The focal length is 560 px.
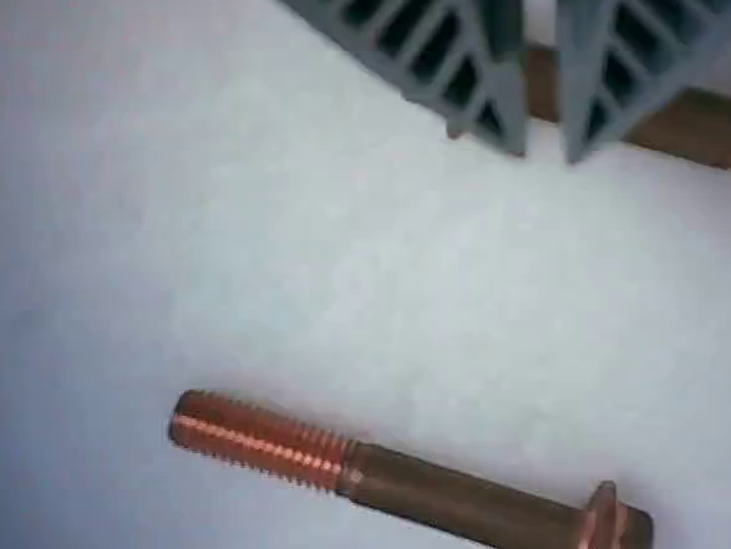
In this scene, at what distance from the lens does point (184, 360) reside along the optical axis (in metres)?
0.167

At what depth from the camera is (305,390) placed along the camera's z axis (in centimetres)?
16.8

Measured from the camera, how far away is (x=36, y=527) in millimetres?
152

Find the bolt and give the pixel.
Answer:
(407, 482)

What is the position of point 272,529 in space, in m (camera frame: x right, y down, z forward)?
(-0.026, 0.070, 0.157)

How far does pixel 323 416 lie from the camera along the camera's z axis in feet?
0.546

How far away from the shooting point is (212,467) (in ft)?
0.526

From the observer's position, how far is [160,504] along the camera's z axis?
6.16 inches

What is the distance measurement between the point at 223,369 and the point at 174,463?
29 mm

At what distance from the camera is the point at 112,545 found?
15.3 cm

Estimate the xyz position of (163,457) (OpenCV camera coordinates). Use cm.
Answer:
(-5.7, 5.1, 16.0)

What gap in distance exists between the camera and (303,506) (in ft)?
0.524
